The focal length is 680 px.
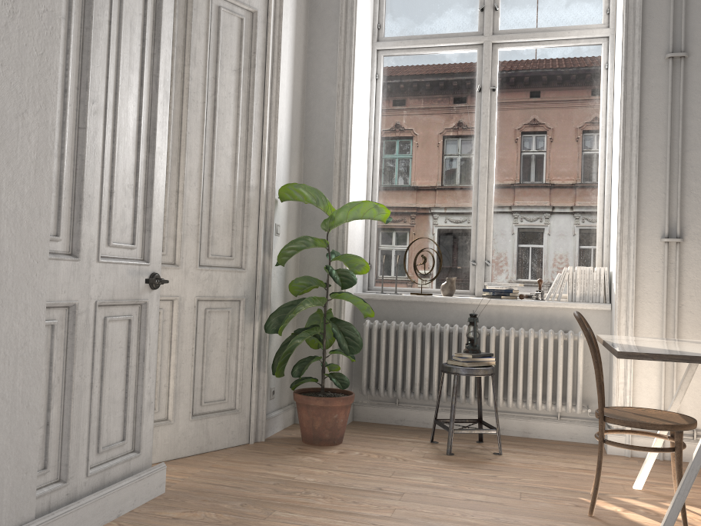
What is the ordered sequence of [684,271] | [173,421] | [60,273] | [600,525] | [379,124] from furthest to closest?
[379,124]
[684,271]
[173,421]
[600,525]
[60,273]

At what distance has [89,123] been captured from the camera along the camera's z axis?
2.66 meters

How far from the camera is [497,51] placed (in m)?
5.08

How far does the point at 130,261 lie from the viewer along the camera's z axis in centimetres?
296

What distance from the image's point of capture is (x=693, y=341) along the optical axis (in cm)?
356

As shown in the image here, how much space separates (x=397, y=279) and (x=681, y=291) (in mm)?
1969

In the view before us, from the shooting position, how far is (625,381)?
4.29 meters

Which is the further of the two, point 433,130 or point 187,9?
point 433,130

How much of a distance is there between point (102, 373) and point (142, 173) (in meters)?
0.90

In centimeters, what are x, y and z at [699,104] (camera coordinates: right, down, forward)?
(217, -98, 424)

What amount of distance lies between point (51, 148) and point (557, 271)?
360 centimetres

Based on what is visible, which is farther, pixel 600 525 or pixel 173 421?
pixel 173 421

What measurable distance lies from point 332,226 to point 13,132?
2347 mm

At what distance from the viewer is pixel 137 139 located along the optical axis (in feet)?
9.88

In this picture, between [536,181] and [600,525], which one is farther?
[536,181]

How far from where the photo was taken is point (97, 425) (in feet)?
9.18

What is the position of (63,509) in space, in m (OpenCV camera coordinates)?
(-1.06, 0.91, 2.53)

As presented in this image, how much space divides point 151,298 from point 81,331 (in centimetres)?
49

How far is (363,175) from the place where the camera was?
5.18 metres

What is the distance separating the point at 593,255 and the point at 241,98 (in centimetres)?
267

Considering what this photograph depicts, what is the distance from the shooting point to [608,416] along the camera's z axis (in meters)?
3.11

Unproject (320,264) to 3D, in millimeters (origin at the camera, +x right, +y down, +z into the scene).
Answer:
(-217, 14, 4874)

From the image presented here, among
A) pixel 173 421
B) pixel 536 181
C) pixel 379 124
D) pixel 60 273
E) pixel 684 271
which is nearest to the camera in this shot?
pixel 60 273
